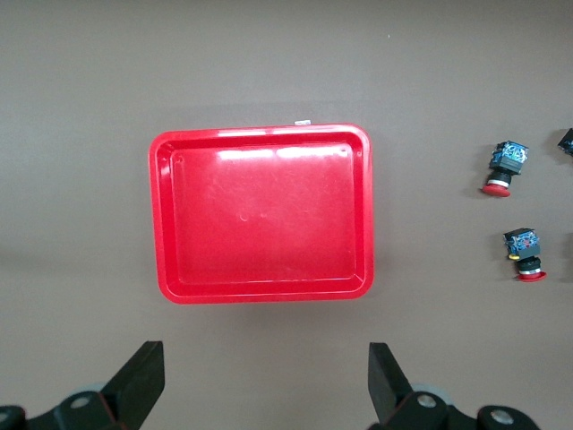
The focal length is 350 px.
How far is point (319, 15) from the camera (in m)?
0.527
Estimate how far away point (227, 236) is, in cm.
56.7
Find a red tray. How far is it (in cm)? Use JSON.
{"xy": [265, 215], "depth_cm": 56.2}
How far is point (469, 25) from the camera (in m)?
0.526
